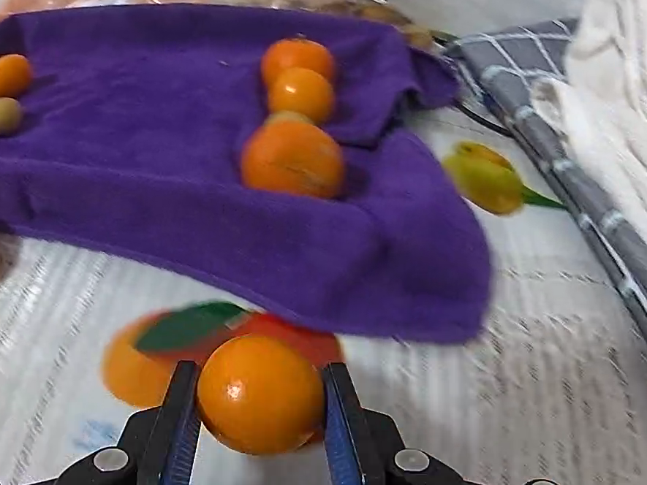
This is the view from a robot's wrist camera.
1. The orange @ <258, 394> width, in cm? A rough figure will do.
About 3 centimeters across.
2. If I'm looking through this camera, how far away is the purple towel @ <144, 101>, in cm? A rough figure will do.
Maybe 26 centimeters.
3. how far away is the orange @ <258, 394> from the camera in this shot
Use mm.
Depth: 99 millimeters.
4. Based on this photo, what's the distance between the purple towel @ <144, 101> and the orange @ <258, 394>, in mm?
About 215 millimeters, straight-line.
